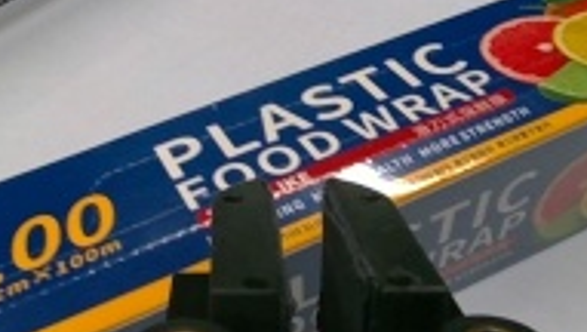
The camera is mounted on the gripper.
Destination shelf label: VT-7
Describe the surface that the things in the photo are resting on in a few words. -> A plain, pale grey-white surface
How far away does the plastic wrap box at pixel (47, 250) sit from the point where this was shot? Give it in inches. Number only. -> 5.2
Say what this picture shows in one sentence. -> A dark two-fingered gripper is in front of a blue box of plastic food wrap with citrus fruit pictured at one end.
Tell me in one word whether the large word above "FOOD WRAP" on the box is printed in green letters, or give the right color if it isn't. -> White
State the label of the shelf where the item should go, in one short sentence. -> The item should go to the shelf labeled VT-7.
